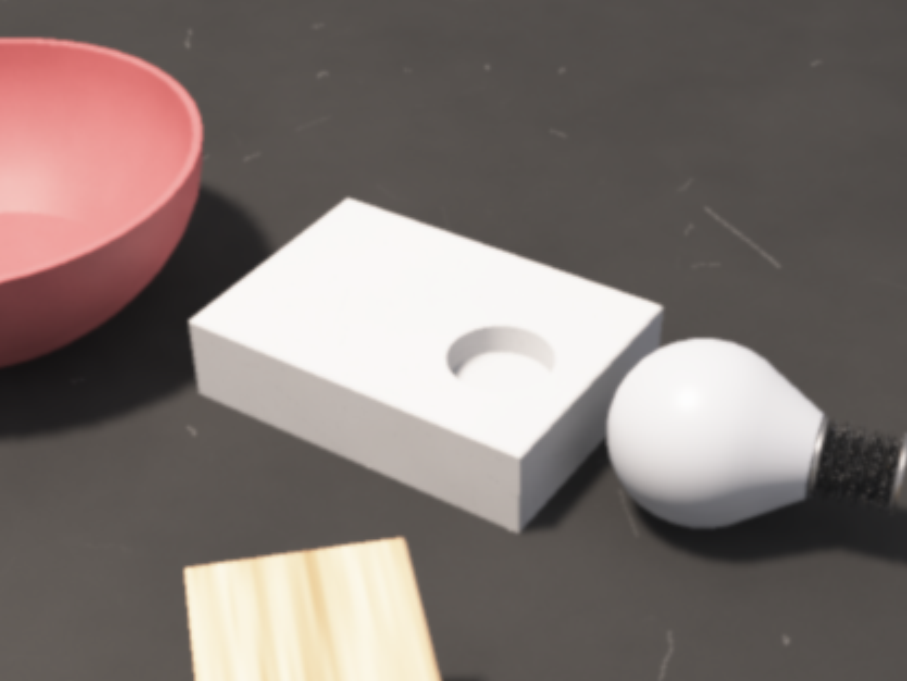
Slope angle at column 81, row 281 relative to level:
80°
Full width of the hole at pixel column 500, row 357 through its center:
24 mm
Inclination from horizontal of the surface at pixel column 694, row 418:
42°
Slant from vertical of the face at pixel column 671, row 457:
21°
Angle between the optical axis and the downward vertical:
53°
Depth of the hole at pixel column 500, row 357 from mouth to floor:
8 mm
